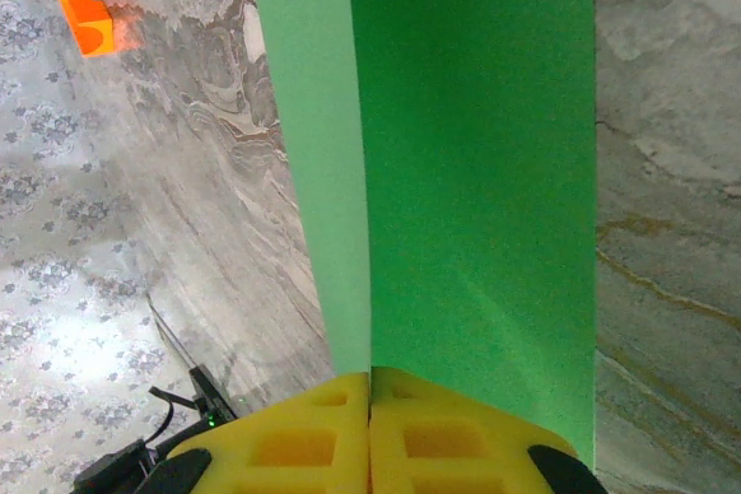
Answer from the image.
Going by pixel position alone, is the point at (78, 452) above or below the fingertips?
The point at (78, 452) appears below the fingertips in the photo.
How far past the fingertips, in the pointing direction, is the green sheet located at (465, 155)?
Around 0.015 metres forward.
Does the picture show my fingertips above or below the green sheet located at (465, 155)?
The fingertips appear below the green sheet located at (465, 155) in the picture.
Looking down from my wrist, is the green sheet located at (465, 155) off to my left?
No
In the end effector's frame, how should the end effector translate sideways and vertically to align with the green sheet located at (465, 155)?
Move 0.017 metres right and 0.042 metres up.
